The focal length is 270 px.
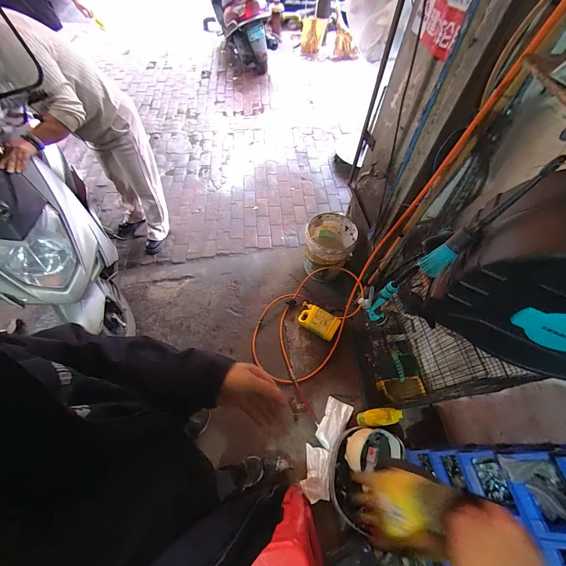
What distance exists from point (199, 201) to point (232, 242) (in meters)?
0.512

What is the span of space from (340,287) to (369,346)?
383 mm

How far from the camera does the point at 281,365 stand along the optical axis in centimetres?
147.1

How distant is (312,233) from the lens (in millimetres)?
1654

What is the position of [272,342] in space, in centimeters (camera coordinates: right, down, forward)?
(-6.1, 34.9, 154.8)

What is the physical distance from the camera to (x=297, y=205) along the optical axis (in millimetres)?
2117

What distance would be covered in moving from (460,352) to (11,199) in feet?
6.114

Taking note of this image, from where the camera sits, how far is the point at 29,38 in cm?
93.2

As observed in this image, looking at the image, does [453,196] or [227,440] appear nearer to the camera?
[453,196]

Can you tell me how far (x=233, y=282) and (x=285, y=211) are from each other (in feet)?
2.386

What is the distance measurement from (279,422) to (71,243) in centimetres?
120.7

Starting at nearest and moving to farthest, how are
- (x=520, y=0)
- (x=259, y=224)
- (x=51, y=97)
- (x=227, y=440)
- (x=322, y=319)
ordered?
(x=520, y=0), (x=51, y=97), (x=227, y=440), (x=322, y=319), (x=259, y=224)

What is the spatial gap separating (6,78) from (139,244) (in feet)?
3.296

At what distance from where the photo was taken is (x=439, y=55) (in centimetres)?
84.8

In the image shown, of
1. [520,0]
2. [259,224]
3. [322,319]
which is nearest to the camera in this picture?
[520,0]

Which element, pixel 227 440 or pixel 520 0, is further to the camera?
pixel 227 440

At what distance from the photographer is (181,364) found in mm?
419

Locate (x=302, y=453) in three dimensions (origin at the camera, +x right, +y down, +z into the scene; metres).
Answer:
(0.089, 0.792, 1.233)

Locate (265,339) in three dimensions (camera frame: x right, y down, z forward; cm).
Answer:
(-10.3, 33.2, 156.1)

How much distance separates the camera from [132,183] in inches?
61.76

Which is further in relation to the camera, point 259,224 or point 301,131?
point 301,131

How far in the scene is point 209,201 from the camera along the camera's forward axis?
6.937ft

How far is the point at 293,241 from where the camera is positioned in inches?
77.26
